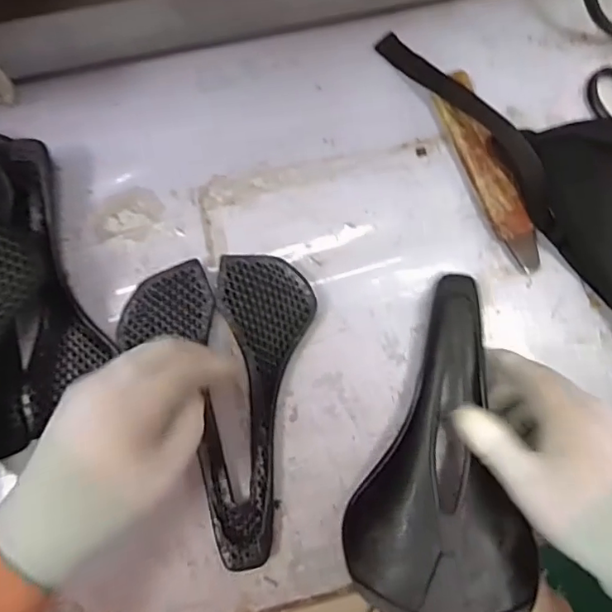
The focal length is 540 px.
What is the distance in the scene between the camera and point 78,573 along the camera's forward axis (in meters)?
0.442

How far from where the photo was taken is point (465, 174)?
0.450m

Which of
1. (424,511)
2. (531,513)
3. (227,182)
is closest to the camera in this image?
(531,513)

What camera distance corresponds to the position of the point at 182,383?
0.352 m

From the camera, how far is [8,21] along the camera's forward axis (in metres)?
0.410

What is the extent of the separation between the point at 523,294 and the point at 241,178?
261mm

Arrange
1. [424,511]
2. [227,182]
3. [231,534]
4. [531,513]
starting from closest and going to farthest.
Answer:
1. [531,513]
2. [424,511]
3. [231,534]
4. [227,182]

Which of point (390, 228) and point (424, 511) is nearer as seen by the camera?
point (424, 511)

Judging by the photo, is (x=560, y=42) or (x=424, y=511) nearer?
(x=424, y=511)

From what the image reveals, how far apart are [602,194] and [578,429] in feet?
0.617

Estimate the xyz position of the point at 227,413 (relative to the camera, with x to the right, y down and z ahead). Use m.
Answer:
(-0.060, 0.082, 0.447)

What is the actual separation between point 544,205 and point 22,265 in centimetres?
40.1

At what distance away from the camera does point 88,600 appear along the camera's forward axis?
17.43 inches

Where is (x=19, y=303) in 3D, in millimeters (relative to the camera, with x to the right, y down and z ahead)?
(-198, -4, 402)

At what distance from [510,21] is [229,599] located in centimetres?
54.2

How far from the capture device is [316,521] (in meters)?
0.436

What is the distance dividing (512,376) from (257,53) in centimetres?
36.3

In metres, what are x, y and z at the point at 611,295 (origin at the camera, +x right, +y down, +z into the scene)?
(0.248, -0.008, 0.420)

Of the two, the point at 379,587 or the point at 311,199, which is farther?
the point at 311,199

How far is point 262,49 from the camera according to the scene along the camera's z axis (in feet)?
1.610

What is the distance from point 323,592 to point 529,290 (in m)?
0.281

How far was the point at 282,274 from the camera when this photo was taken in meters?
0.446

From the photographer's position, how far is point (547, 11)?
46.8 centimetres
